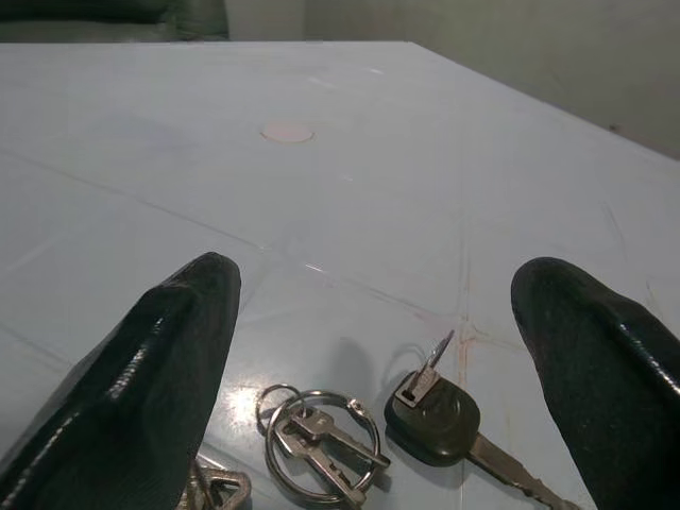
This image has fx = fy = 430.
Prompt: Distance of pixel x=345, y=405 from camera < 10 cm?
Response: no

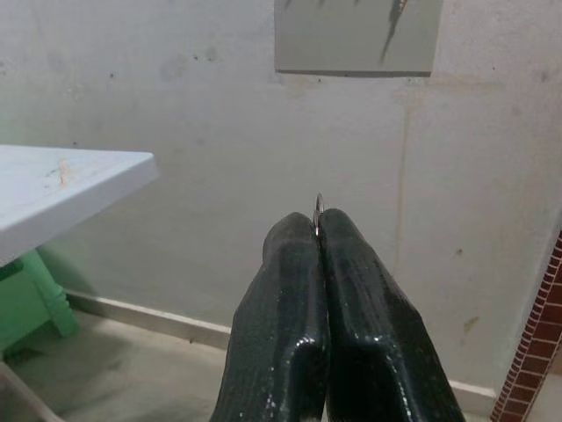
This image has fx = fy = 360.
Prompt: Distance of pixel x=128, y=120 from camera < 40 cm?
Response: no

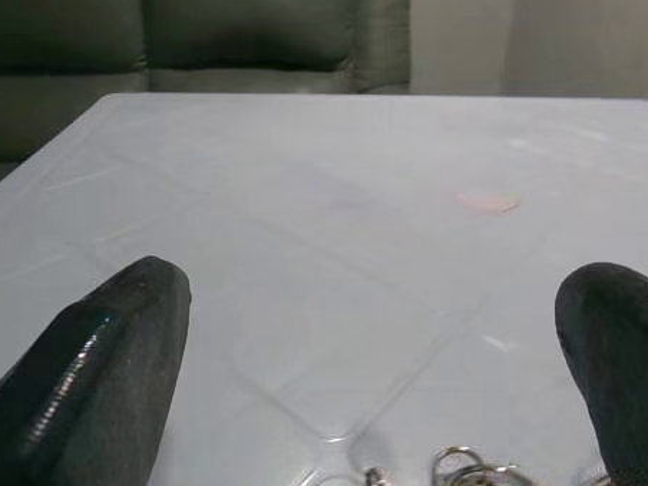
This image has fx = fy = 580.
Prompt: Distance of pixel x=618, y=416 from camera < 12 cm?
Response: yes

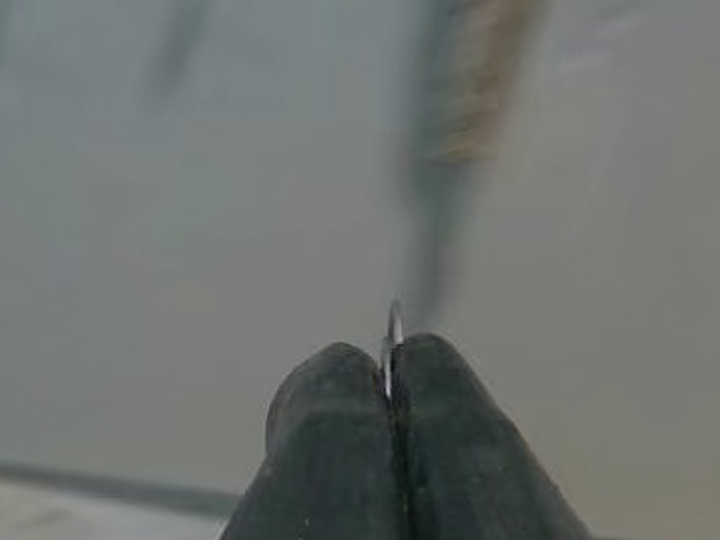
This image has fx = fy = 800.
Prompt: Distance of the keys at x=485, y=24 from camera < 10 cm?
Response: no

